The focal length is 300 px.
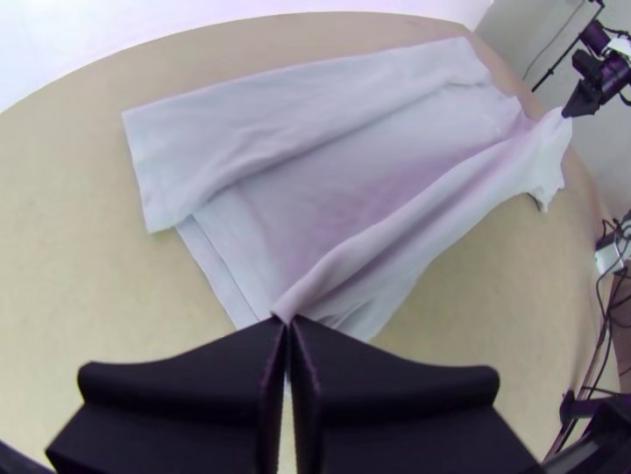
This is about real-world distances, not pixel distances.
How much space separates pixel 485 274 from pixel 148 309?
32.9cm

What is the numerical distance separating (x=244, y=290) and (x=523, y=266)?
34.1cm

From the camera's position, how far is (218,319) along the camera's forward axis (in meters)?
0.210

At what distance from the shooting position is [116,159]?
0.232 m

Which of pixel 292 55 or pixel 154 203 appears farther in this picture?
pixel 292 55

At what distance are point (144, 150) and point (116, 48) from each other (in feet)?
0.682

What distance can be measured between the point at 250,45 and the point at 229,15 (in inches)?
3.52

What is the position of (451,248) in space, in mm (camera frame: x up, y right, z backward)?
(-12, 143, -295)

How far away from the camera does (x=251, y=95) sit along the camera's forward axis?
0.977ft

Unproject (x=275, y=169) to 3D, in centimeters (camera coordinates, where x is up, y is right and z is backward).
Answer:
(6.1, -3.5, -26.8)

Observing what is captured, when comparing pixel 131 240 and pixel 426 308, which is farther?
pixel 426 308

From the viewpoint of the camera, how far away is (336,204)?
271mm

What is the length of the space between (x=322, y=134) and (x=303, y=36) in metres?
0.215

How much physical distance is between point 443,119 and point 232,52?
0.296m

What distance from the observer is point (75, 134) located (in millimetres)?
228

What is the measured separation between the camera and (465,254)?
299mm

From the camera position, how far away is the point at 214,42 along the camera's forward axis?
328mm

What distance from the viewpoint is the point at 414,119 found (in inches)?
13.93

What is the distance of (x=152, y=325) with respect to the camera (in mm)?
194

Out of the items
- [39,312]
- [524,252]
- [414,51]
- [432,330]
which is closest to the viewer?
[39,312]

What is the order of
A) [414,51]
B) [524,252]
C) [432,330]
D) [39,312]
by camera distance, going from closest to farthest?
[39,312] → [432,330] → [524,252] → [414,51]

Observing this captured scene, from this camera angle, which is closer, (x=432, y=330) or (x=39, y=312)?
(x=39, y=312)

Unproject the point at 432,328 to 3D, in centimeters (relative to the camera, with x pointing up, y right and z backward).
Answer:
(-8.3, 10.9, -25.5)
